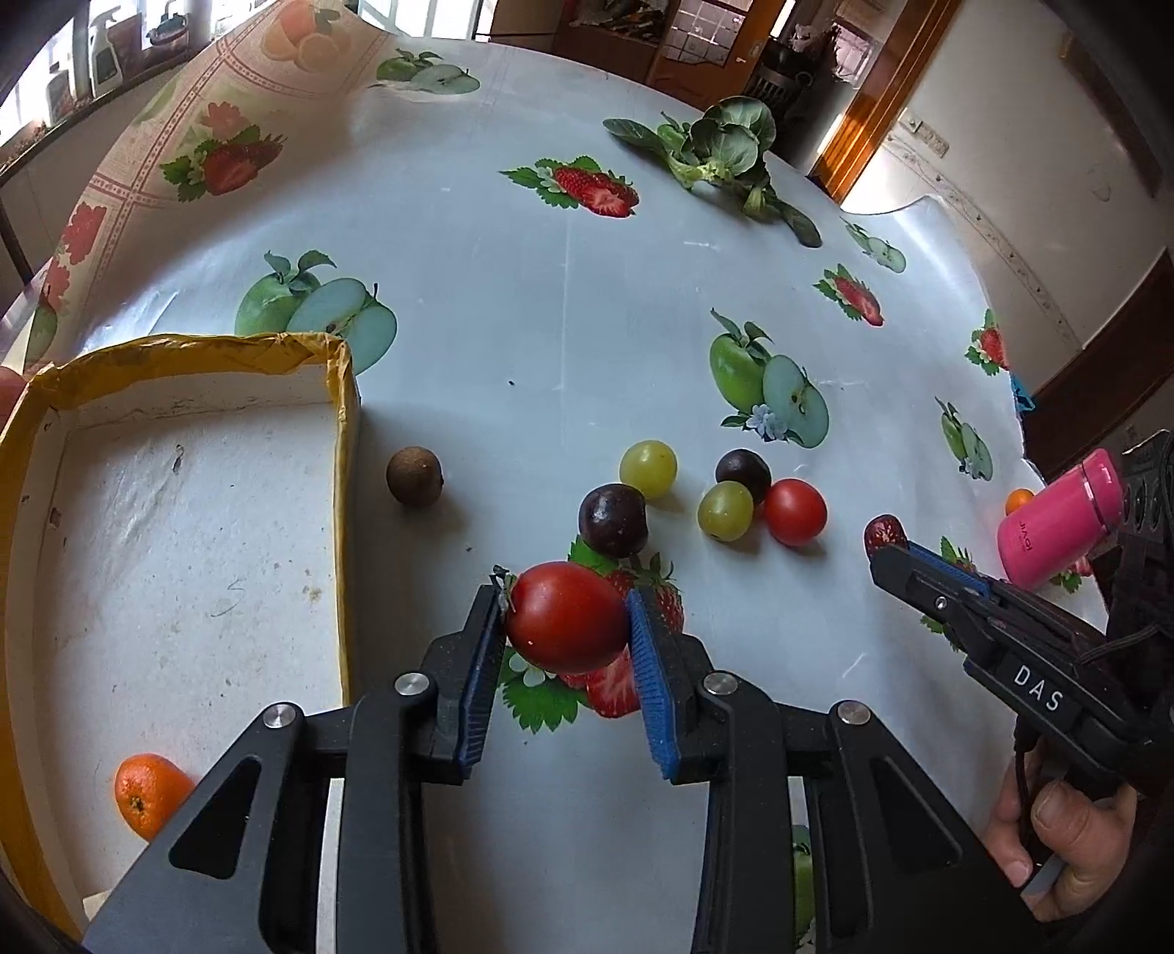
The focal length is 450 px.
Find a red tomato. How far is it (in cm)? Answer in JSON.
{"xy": [566, 613], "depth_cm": 10.7}
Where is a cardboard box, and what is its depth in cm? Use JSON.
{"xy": [343, 470], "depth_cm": 12.5}
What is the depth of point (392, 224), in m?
0.21
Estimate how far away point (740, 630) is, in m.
0.17
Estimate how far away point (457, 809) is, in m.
0.12
